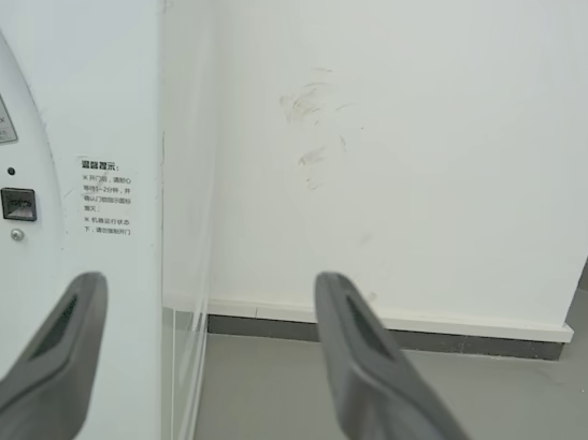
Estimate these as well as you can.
**Question:** For this image, is the surface at column 543, row 203 less than 200 centimetres away from the camera?
**Answer:** Yes

**Question:** depth check: the surface at column 553, row 333 vs the surface at column 117, row 218, which is farther
Use a full sentence.
**Answer:** Given the surface at column 553, row 333 and the surface at column 117, row 218, the farther one from the lens is the surface at column 553, row 333.

**Question:** Need depth of the surface at column 27, row 372 from the camera. Roughly is fine. Use a full sentence.
**Answer:** The range from the camera to the surface at column 27, row 372 is 8 centimetres.

**Question:** Tell me the distance from the camera to the surface at column 242, row 336. Roughly is fine. Use a full sentence.
**Answer:** In this image, the depth of the surface at column 242, row 336 is roughly 108 centimetres.

